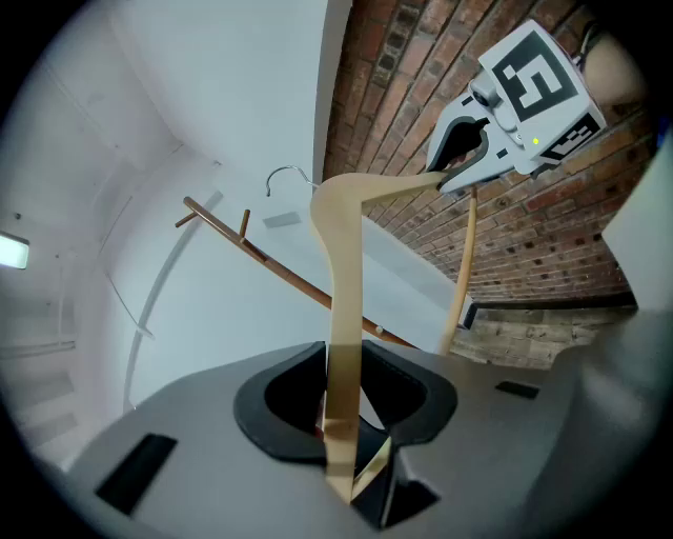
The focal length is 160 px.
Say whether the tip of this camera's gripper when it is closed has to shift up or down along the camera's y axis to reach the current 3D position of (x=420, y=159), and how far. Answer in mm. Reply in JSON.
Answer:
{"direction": "up", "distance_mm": 414}

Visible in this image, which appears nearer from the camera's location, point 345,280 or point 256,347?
point 345,280

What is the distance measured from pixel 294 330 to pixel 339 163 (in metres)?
0.94

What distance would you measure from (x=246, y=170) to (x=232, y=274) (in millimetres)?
687

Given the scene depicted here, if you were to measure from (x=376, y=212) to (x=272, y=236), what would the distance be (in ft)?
2.20

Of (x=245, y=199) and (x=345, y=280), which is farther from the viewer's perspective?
(x=245, y=199)

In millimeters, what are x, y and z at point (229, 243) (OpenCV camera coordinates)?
(-727, -161, 945)

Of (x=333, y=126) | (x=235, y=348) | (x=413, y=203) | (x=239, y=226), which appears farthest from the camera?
(x=239, y=226)

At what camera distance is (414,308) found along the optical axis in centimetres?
90.3

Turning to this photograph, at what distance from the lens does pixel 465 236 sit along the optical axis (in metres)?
0.57

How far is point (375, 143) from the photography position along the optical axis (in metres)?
0.48

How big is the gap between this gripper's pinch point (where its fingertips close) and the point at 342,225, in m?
0.09

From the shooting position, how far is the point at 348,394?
9.2cm

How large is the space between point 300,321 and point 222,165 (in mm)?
1304

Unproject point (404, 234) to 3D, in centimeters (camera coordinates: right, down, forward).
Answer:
(37.3, -18.7, 84.3)

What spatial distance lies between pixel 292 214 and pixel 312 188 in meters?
0.26

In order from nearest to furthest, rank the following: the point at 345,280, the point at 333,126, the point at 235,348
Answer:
the point at 345,280, the point at 333,126, the point at 235,348

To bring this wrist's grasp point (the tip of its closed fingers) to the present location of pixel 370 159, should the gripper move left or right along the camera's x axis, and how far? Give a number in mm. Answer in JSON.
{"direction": "right", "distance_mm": 122}

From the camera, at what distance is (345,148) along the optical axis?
22.23 inches

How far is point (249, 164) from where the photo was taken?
0.78 m

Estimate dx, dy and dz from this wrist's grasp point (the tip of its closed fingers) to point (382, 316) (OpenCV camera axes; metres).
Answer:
(0.251, 0.231, 0.774)

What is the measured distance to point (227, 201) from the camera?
3.232 ft

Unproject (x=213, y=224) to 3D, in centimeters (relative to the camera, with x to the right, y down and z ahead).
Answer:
(-37.9, -13.1, 40.7)

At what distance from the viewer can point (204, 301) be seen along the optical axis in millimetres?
853

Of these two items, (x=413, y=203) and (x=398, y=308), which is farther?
(x=398, y=308)

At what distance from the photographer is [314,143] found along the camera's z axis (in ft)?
1.50

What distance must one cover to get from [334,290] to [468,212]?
2.106 feet
